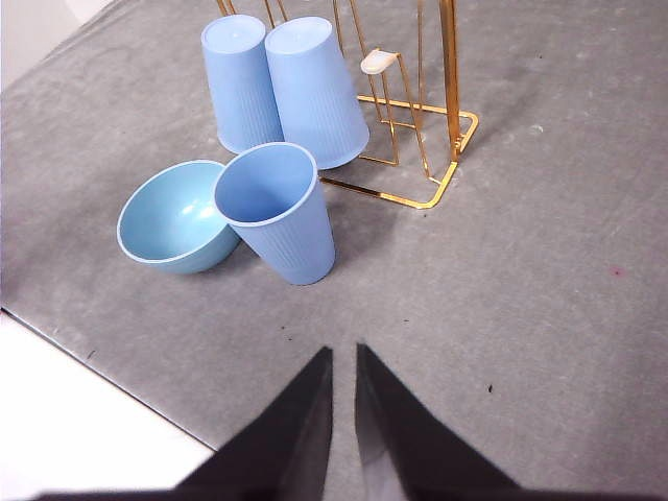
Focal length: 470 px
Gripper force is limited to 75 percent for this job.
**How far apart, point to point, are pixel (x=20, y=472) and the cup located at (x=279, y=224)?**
12 in

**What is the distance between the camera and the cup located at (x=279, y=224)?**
13 in

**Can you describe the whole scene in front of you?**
I see a grey surface with three light blue ribbed cups and a light blue bowl on it. Two of the cups are upside down beside a gold wire rack, while the third is tilted with its opening showing next to the bowl. My dark gripper fingers are at the bottom of the view.

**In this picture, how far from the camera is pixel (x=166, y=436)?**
14 in

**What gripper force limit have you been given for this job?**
75 percent

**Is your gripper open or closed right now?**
My gripper looks nearly closed, with only a narrow gap between its fingers.

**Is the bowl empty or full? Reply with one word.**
Empty

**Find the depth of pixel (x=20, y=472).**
15 in

